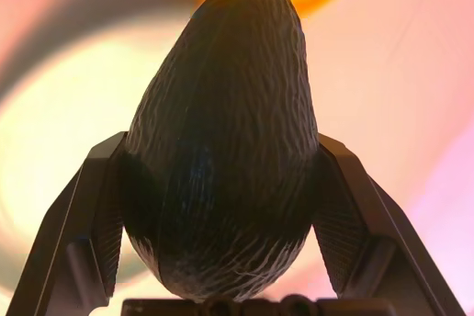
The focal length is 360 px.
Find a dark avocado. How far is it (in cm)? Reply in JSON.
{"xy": [221, 141], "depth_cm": 9.4}
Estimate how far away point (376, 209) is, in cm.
9.1
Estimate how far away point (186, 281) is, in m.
0.110
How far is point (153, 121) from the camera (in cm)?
10.3
